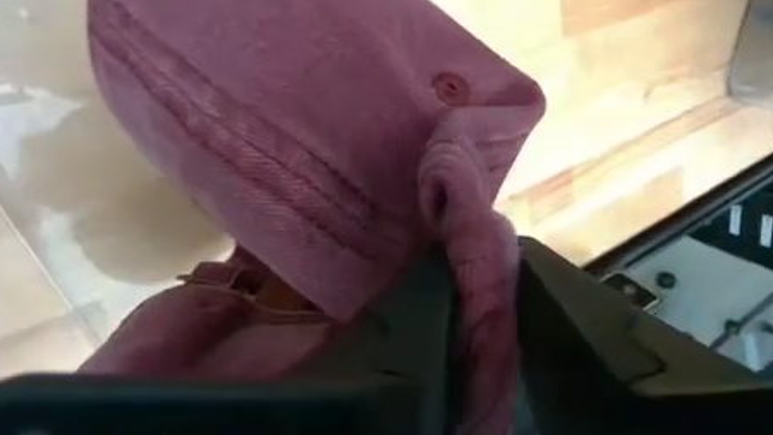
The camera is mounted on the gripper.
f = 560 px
vertical end effector jog to the maroon fabric at pixel (310,97) in wrist frame: Up by 0.029m
TCP lateral offset to the maroon fabric at pixel (310,97): Left by 0.031m
the maroon fabric at pixel (310,97) distance along gripper axis: 0.016m
